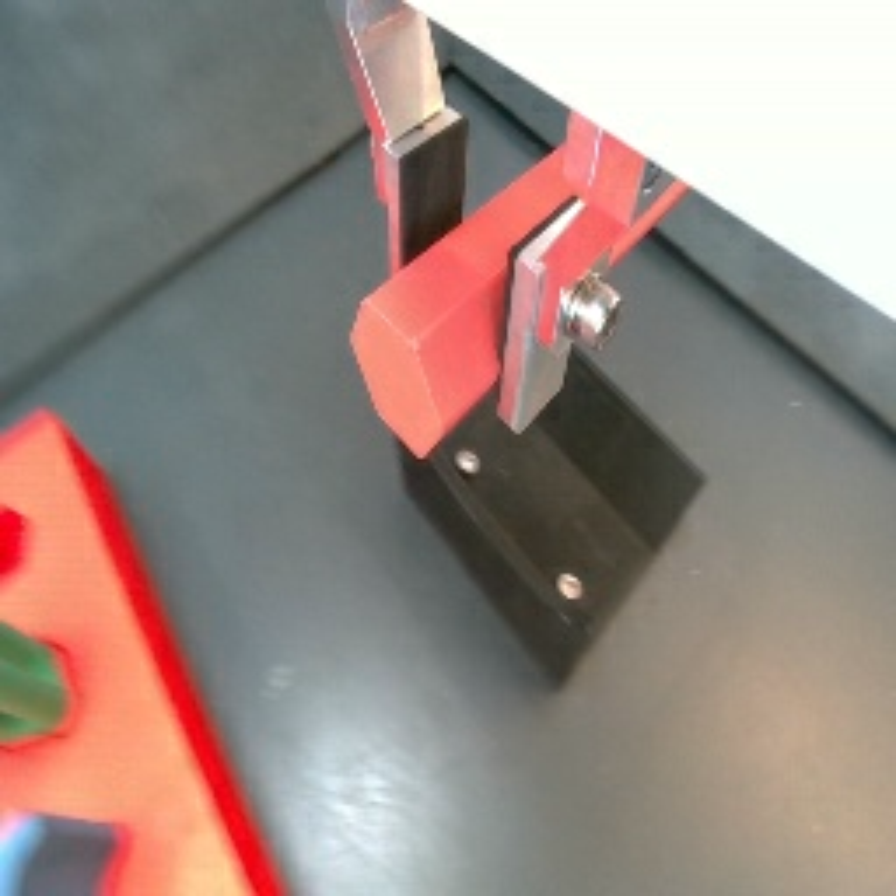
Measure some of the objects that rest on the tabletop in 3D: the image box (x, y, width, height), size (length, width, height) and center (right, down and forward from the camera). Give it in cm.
black metal bracket: [402, 354, 302, 325], [11.5, 10.9, 6.8], [5.2, 1.0, 28.2] cm

